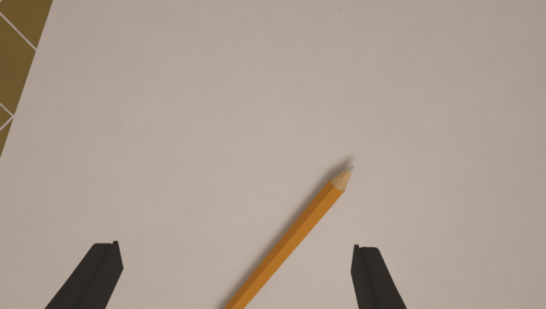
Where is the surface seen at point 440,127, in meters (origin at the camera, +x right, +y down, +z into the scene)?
(0.082, -0.013, 0.203)

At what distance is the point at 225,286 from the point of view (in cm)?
25.8

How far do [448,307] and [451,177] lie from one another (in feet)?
0.29

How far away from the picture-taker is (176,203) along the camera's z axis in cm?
23.5

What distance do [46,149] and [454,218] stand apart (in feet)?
0.74

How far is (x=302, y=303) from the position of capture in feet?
0.85

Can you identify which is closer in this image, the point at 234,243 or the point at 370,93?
the point at 370,93

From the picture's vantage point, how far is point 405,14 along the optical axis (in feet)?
0.60

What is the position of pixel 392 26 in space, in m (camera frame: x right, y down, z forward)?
(0.054, -0.057, 0.185)

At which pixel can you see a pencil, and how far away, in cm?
(291, 239), 22.7 cm

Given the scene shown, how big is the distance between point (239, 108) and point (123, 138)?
0.07 m

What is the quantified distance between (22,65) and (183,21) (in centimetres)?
8.8

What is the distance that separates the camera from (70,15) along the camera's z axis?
19.5 centimetres

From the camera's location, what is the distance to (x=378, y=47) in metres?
0.19

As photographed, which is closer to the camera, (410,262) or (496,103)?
(496,103)

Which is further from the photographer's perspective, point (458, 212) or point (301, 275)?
point (301, 275)

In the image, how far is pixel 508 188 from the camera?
21.3 cm

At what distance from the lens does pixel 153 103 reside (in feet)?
0.69
